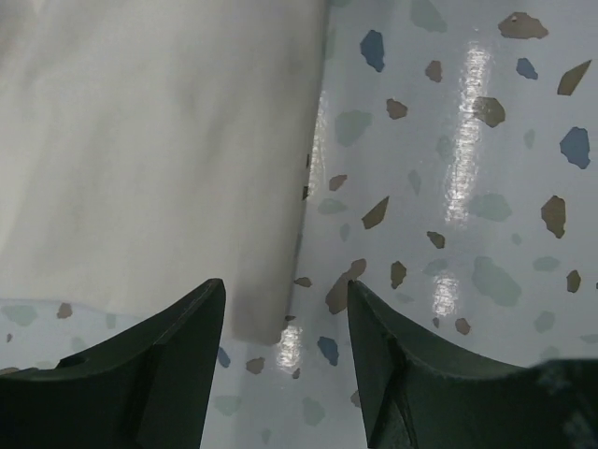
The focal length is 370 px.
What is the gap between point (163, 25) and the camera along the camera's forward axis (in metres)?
0.186

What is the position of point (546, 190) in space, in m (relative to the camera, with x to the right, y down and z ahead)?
(0.111, -0.017, 0.166)

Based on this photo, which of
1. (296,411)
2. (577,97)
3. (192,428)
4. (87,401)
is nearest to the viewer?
(87,401)

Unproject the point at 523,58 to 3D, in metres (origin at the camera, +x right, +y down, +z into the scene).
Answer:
(0.100, -0.077, 0.164)

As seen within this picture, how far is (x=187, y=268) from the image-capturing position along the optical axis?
19.2 centimetres

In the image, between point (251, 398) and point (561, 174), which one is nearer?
point (561, 174)

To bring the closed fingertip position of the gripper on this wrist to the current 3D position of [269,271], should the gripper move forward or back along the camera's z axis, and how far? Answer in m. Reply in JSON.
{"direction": "forward", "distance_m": 0.038}

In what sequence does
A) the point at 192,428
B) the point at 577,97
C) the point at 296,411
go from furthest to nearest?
the point at 296,411, the point at 577,97, the point at 192,428

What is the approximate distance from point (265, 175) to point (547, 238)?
137 millimetres

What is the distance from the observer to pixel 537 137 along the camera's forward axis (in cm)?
16.5

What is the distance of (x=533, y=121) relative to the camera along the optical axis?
165 millimetres

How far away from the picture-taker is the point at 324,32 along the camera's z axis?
0.575ft

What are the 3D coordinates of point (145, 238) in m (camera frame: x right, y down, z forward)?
(-0.086, 0.006, 0.194)

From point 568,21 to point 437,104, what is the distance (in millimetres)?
65

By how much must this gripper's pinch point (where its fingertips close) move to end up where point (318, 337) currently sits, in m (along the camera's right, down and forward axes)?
(0.015, 0.031, 0.037)

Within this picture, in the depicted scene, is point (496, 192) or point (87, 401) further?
point (496, 192)

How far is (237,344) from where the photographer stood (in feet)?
0.626

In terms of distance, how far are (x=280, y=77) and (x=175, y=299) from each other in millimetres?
127

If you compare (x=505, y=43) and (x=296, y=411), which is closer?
(x=505, y=43)

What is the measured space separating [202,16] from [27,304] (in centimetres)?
18.7

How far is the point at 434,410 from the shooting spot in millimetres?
55

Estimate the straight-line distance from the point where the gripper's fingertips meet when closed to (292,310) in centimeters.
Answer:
4.1

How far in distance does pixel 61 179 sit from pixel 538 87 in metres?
0.246

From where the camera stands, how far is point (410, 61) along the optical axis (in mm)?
171

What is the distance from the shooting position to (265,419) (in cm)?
19.1

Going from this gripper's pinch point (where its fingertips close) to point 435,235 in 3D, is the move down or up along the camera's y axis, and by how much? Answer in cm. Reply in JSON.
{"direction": "up", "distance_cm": 2.1}

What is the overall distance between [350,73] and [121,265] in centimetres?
15.6
